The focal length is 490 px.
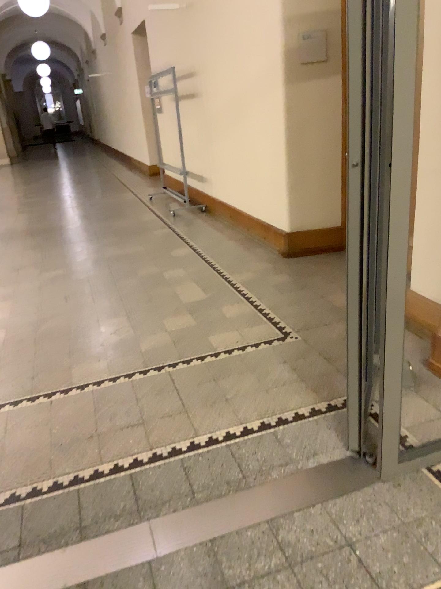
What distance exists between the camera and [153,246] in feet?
16.1

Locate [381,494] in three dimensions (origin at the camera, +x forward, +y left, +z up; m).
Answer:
(1.68, -0.56, -0.71)

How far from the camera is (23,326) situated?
334cm

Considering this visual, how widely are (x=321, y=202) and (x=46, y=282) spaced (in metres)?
2.45

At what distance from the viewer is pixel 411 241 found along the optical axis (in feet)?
4.87

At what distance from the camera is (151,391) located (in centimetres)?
245

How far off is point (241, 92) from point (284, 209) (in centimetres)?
132

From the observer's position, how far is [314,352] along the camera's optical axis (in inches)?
104

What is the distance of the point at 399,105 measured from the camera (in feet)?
4.81

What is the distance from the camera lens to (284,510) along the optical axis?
1.65 m

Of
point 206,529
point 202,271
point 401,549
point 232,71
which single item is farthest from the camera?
point 232,71

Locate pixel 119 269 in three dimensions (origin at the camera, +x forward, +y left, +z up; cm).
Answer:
(433, 89, 17)

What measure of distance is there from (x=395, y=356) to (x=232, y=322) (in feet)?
5.31

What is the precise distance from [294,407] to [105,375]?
1.05 m

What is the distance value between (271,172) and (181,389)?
2.53m

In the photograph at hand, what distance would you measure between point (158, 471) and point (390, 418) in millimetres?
891

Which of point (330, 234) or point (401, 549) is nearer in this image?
point (401, 549)

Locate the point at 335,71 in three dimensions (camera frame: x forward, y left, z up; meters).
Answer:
(3.84, -0.91, 1.70)

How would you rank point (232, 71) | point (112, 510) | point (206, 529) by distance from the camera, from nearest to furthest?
point (206, 529)
point (112, 510)
point (232, 71)

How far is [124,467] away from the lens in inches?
76.0

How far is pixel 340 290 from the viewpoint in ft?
11.3

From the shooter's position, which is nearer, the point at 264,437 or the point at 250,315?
the point at 264,437

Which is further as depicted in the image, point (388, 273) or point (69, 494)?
point (69, 494)
